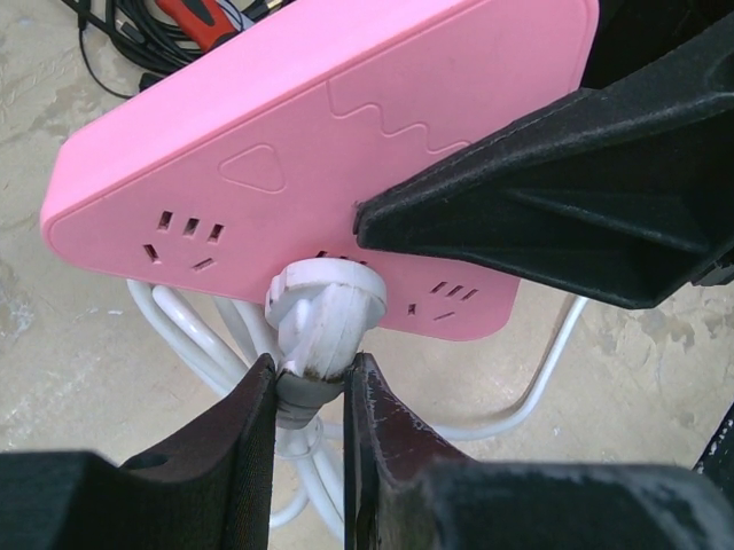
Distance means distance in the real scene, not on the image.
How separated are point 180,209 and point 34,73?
0.338 meters

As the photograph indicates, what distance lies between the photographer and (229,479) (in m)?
0.064

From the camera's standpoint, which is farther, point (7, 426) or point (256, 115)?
point (7, 426)

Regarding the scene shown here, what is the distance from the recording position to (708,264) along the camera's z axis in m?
0.115

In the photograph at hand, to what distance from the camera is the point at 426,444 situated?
88 millimetres

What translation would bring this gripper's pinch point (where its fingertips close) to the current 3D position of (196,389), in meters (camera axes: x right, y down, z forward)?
(-0.098, 0.049, 0.171)

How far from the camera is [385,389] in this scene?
12.1 cm

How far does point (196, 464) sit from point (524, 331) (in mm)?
335

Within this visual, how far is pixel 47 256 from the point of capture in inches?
12.63

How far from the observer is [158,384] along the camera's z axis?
12.41 inches

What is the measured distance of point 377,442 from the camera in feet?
0.290

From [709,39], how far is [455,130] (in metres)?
0.045

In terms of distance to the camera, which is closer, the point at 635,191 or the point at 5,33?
the point at 635,191

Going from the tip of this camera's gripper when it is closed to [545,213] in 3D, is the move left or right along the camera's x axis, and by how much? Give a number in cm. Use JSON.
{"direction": "right", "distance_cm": 5.6}

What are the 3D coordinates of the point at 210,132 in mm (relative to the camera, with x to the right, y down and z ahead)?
(-32, -29, 98)

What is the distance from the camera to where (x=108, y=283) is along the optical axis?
0.324 meters

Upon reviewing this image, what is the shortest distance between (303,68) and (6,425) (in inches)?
12.57

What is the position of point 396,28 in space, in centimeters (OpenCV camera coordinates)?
(0.5, -4.4, 8.8)

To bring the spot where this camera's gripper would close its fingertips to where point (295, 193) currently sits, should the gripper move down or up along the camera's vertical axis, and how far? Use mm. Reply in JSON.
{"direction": "up", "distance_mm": 44}

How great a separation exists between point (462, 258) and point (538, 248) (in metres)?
0.020

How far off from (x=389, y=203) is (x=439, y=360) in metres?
0.258

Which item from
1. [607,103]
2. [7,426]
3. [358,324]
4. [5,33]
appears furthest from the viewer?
[5,33]

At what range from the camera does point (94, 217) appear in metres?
0.109

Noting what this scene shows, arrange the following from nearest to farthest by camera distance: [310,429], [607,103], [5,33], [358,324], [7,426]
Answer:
[607,103] → [358,324] → [310,429] → [7,426] → [5,33]

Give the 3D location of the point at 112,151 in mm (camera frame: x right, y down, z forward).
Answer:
(-58, -28, 110)

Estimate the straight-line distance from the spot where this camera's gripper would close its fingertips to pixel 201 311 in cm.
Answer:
21.0
